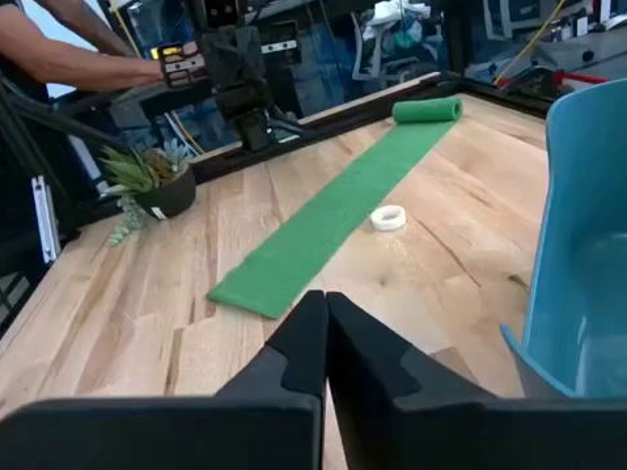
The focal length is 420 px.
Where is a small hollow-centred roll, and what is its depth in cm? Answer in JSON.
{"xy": [431, 110], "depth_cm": 64.4}
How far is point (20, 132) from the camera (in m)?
0.670
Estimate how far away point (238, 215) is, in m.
0.583
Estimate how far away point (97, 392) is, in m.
0.361
